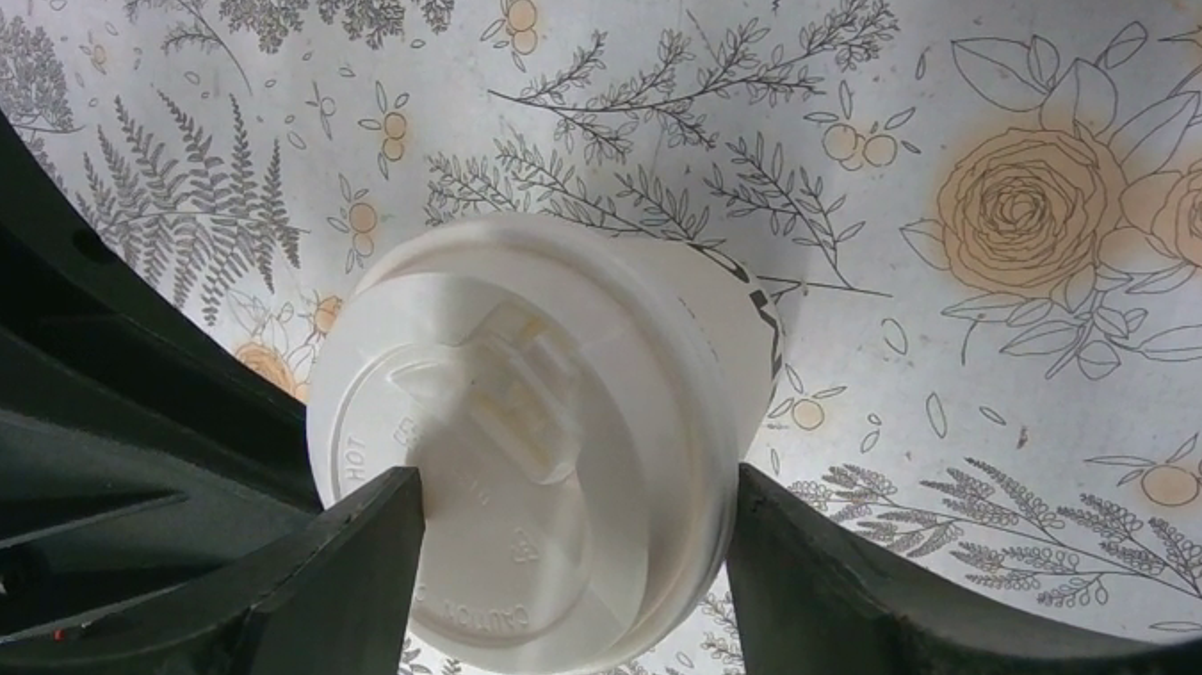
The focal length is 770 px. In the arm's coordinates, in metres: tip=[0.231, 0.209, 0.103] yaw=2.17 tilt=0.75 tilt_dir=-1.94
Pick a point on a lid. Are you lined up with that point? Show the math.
Lid: at (522, 460)
Where the gripper would land if lowered vertically: (569, 473)
Offset right in the image ≈ 0.001 m
Offset up in the image ≈ 0.009 m
Image right, in the arm's axes = (cos(yaw), sin(yaw)) = (cos(2.17), sin(2.17)) = (-0.564, 0.826)
Image up, in the arm's axes = (-sin(yaw), cos(yaw)) = (-0.826, -0.564)
Move = offset right · image right + offset up · image up = 0.001 · (-0.564, 0.826) + 0.009 · (-0.826, -0.564) = (-0.008, -0.004) m
New position = tip + move = (0.231, 0.209) + (-0.008, -0.004) = (0.223, 0.205) m
Length of the move = √((-0.008)² + (-0.004)²) = 0.009 m
Lined up (within 0.02 m)? 0.009 < 0.02, so yes
